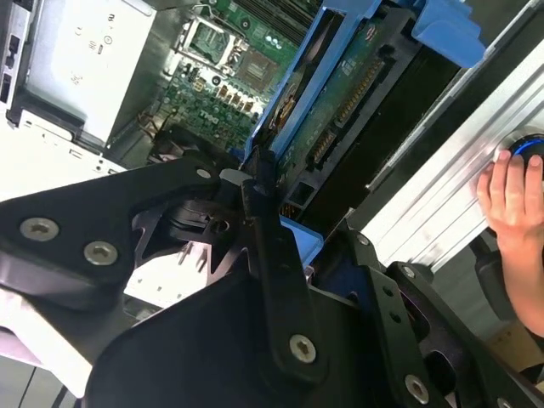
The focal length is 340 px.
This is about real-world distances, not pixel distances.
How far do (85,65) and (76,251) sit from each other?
0.898 ft

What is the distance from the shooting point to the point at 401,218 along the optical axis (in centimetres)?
54.7

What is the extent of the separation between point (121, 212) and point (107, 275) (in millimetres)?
19

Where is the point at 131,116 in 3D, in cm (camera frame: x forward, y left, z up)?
(35.8, 14.8, 9.1)

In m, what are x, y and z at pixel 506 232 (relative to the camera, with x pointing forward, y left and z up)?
(0.506, -0.358, -0.046)

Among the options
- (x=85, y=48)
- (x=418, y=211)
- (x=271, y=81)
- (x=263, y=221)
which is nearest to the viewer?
(x=263, y=221)

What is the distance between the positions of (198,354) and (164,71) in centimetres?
41.7

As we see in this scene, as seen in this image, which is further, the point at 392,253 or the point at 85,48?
the point at 392,253

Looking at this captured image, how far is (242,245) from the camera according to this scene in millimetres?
94

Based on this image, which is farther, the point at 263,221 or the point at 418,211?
the point at 418,211

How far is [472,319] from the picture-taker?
1.900 m

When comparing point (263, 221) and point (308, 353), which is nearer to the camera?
point (308, 353)

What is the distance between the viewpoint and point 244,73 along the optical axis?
1.357ft

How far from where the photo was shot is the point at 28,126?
0.296 metres

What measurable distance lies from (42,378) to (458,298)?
192.3 centimetres

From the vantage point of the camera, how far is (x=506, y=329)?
191.4 cm

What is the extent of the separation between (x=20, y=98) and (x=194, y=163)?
0.273 metres

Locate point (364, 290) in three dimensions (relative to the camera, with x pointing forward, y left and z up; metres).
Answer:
(0.095, -0.026, -0.025)

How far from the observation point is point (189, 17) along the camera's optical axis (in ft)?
1.221

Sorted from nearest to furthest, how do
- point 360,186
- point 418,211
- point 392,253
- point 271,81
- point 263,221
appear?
point 263,221, point 360,186, point 271,81, point 418,211, point 392,253

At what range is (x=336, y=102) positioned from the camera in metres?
0.112

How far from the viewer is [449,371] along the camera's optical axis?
0.092m

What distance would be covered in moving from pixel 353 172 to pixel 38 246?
9.1 centimetres
